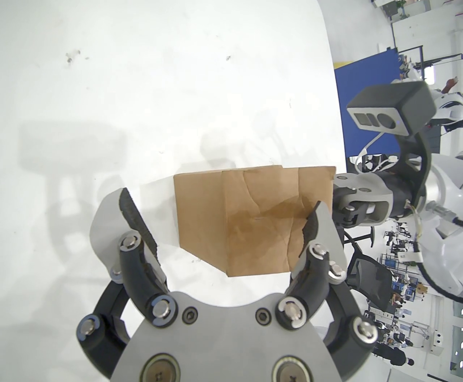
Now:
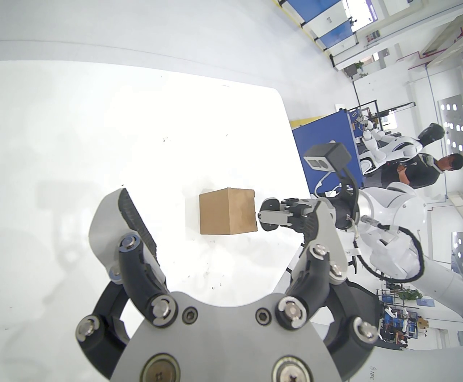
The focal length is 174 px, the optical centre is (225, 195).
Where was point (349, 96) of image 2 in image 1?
[386, 40]
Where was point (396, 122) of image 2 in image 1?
[435, 77]
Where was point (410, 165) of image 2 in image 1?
[455, 129]
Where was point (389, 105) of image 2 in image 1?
[433, 54]
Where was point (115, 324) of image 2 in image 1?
on the gripper
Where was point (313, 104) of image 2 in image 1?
[346, 45]
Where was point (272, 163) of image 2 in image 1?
[304, 117]
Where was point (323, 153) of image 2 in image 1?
moved
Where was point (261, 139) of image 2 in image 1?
[291, 74]
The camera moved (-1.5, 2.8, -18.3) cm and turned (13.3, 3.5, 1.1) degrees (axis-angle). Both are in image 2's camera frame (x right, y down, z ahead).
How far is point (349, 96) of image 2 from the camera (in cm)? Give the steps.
Match in image 1: (386, 40)
Lens distortion: too large to triangulate
Depth ≈ 519.9 cm
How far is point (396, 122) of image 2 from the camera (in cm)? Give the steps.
Match in image 1: (435, 77)
Lens distortion: too large to triangulate
Depth ≈ 404.5 cm
